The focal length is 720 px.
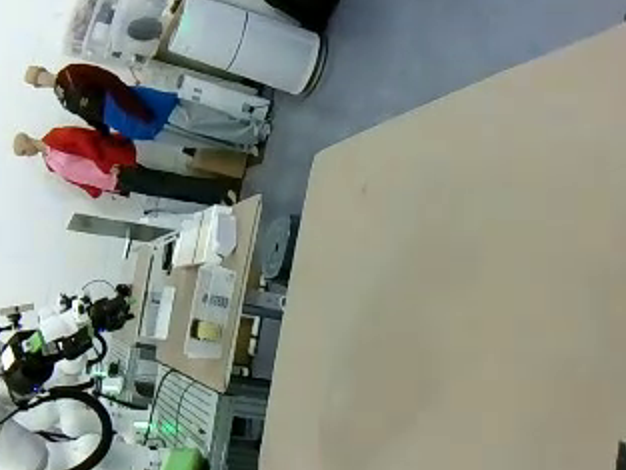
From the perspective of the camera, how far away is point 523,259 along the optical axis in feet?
2.320

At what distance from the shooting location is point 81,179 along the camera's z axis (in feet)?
16.008

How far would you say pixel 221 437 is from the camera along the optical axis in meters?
2.084

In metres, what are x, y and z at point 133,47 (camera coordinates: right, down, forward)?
(-1.291, -1.329, 4.949)

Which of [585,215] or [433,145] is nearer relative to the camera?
[585,215]

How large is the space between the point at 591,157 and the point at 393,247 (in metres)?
0.372

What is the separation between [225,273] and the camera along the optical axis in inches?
82.18

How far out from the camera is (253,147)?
192.71 inches

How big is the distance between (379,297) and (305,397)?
0.254 metres

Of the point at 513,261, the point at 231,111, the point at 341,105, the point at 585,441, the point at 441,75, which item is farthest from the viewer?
the point at 231,111

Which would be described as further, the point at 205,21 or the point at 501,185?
the point at 205,21

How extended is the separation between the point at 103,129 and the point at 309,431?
13.304 ft

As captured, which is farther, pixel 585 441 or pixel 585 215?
pixel 585 215

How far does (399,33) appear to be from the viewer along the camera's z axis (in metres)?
3.291

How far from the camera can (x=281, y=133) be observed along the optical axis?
463.2 cm

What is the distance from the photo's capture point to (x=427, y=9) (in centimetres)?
308.3

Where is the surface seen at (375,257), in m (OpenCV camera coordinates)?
(0.087, 0.031, 1.017)

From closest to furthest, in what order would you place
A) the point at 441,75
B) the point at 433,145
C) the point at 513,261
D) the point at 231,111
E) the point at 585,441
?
1. the point at 585,441
2. the point at 513,261
3. the point at 433,145
4. the point at 441,75
5. the point at 231,111

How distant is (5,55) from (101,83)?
1051mm

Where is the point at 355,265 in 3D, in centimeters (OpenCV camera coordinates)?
(6.2, 4.4, 107.6)

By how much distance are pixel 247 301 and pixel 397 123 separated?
1.298m

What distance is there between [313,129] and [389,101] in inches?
36.98

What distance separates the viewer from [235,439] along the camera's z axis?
7.205 feet
